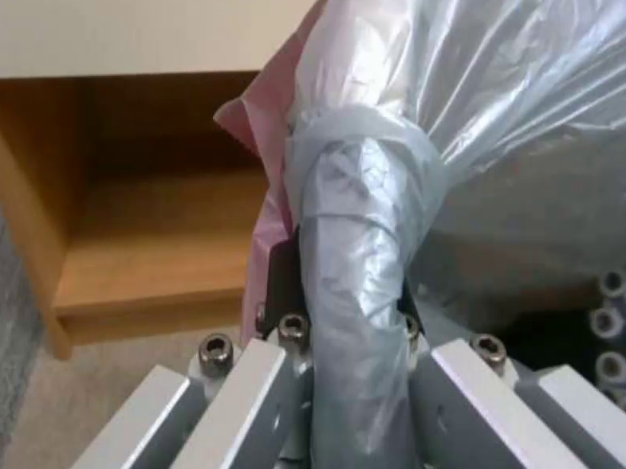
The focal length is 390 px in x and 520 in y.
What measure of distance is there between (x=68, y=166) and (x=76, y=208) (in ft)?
0.159

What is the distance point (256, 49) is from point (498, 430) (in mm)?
312

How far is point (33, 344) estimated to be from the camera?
1.598ft

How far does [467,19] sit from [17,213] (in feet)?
1.407

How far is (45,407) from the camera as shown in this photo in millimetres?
440

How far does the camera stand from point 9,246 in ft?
1.918

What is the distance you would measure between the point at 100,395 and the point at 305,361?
1.480 ft

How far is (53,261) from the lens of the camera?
45.0 cm

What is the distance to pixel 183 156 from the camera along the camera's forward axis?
0.643 m

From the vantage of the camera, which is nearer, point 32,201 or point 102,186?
point 32,201

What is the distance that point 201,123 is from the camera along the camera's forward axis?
0.690 meters

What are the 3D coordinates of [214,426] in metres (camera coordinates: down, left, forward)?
(0.027, 0.019, 0.073)

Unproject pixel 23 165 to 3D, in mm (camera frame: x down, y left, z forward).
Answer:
(-54, 299, 385)

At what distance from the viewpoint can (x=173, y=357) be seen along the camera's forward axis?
0.496 meters

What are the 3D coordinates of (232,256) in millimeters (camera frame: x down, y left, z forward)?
(22, 107, 517)

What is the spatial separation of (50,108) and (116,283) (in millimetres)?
180

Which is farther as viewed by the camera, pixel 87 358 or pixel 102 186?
pixel 102 186

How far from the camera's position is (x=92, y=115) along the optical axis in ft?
2.023

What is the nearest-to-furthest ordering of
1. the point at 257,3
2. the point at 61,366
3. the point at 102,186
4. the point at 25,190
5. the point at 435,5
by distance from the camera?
1. the point at 435,5
2. the point at 257,3
3. the point at 25,190
4. the point at 61,366
5. the point at 102,186

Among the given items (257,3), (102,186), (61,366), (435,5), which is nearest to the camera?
(435,5)

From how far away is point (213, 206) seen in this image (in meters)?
0.574

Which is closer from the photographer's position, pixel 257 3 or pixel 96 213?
pixel 257 3

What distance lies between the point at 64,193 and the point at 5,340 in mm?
163
